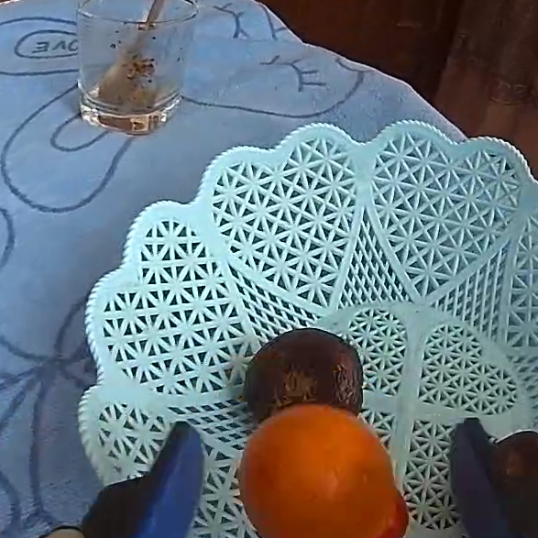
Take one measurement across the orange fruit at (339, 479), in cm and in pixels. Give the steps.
Real size ≈ 4.3 cm
Edges: (245, 510), (391, 463)
Size in the image = sqrt((391 - 245)^2 + (510 - 463)^2) = 153 px
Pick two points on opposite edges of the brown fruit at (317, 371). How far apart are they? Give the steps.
Real size ≈ 4.0 cm
Edges: (245, 377), (361, 368)
Size in the image = sqrt((361 - 245)^2 + (377 - 368)^2) = 116 px
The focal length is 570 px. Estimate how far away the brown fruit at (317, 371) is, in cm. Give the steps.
Distance = focal length * real size / size in the image = 570 * 4.0 / 116 = 19.7 cm
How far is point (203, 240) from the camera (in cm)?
21.2
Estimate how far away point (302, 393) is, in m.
0.18
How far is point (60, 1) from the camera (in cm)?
40.4
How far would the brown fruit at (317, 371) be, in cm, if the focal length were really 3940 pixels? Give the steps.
Distance = focal length * real size / size in the image = 3940 * 4.0 / 116 = 135.9 cm
